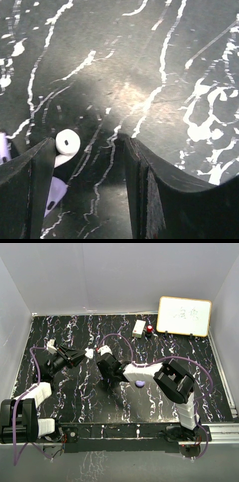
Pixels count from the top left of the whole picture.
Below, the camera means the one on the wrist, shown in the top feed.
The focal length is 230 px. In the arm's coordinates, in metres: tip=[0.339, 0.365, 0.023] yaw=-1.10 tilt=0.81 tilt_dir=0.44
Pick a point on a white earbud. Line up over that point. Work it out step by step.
White earbud: pixel (67, 143)
Spot straight below the gripper: (89, 140)
Gap right in the image: about -0.014 m
Gap up in the image: about -0.001 m
Image right, in the arm's axes = (cos(yaw), sin(yaw)) = (cos(-1.10), sin(-1.10)) = (0.454, -0.891)
Image up, in the arm's axes = (-sin(yaw), cos(yaw)) = (0.891, 0.454)
Move = gap right * image right + gap up * image up = -0.014 * (0.454, -0.891) + (-0.001) * (0.891, 0.454) = (-0.007, 0.012) m
New position = tip + move = (0.339, 0.365) + (-0.007, 0.012) = (0.332, 0.377) m
Distance to move = sqrt((-0.007)^2 + 0.012^2) = 0.014 m
Already lined up (within 0.02 m)? 0.014 < 0.02, so yes
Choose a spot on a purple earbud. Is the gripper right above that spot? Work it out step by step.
Purple earbud: pixel (55, 193)
Spot straight below the gripper: (89, 140)
Gap right in the image: about -0.021 m
Gap up in the image: about -0.033 m
Image right, in the arm's axes = (cos(yaw), sin(yaw)) = (cos(-1.10), sin(-1.10)) = (0.454, -0.891)
Image up, in the arm's axes = (-sin(yaw), cos(yaw)) = (0.891, 0.454)
Move = gap right * image right + gap up * image up = -0.021 * (0.454, -0.891) + (-0.033) * (0.891, 0.454) = (-0.039, 0.004) m
New position = tip + move = (0.339, 0.365) + (-0.039, 0.004) = (0.300, 0.369) m
Distance to move = sqrt((-0.039)^2 + 0.004^2) = 0.039 m
Lined up (within 0.02 m)? 0.039 >= 0.02, so no
